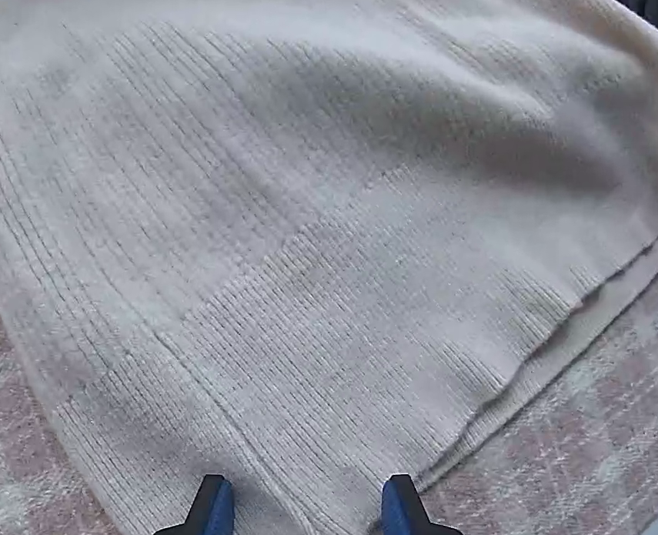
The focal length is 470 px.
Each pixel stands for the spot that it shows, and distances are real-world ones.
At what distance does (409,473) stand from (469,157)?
101mm

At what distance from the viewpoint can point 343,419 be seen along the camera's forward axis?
0.12m

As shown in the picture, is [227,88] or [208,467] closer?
[208,467]

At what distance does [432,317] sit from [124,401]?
3.37 inches

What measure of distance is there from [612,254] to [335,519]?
0.448 feet

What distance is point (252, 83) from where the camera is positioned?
13.5cm

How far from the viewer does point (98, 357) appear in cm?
10.4

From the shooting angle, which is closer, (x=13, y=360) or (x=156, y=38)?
(x=13, y=360)

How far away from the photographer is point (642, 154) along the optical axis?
17.4 cm

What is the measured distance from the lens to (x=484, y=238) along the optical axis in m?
0.14

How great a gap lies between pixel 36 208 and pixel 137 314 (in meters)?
0.05

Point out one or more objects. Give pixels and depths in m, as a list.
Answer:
- cream ribbed knit sweater (285, 165): 0.134 m

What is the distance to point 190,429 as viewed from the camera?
103mm

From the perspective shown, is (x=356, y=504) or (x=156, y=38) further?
(x=156, y=38)

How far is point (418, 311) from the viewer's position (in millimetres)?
132

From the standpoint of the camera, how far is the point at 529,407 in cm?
13.0

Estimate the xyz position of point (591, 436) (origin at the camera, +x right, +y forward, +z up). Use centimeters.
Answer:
(8.7, 13.1, -5.1)

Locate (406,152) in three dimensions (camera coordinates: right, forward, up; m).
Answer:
(0.024, 0.146, 0.037)
